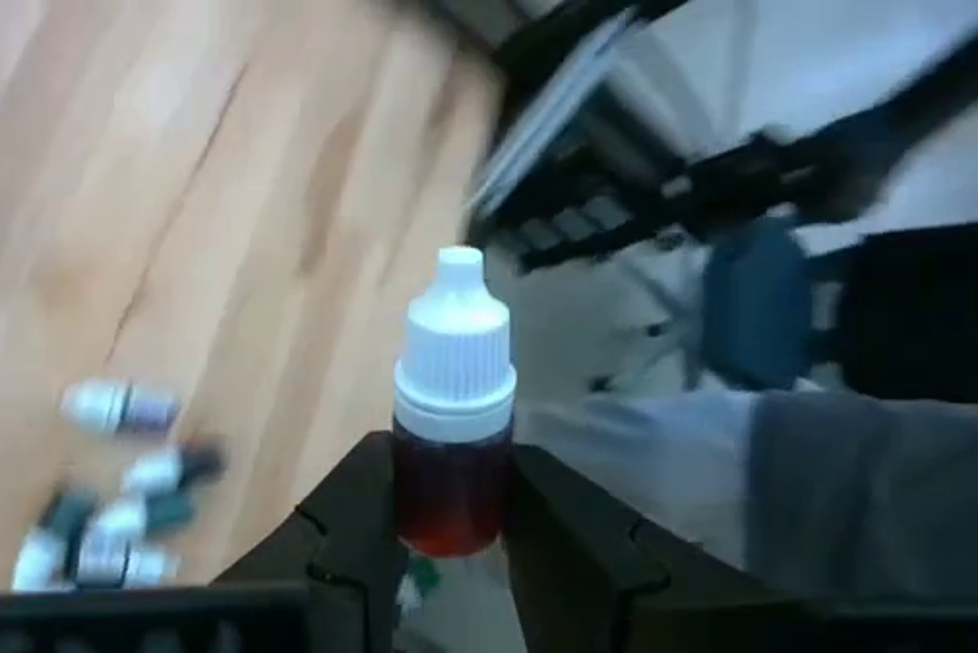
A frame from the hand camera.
Looking at the picture, what's the actual width of the small red bottle at (456, 378), in mm? Answer in a sentence.
The small red bottle at (456, 378) is approximately 16 millimetres in width.
Let me know the length of the small red bottle at (456, 378). Measure in mm. Answer in a sentence.
At full length, the small red bottle at (456, 378) measures close to 48 millimetres.
Estimate how far from the lens the small red bottle at (456, 378) is. Measure in mm. Answer in a sentence.
From the lens, the small red bottle at (456, 378) is about 85 millimetres away.
How much is the distance from the dark red vial at (452, 475) to the small red bottle at (456, 378), in mm? Answer in a sentence.
distance from the dark red vial at (452, 475) to the small red bottle at (456, 378) is roughly 16 millimetres
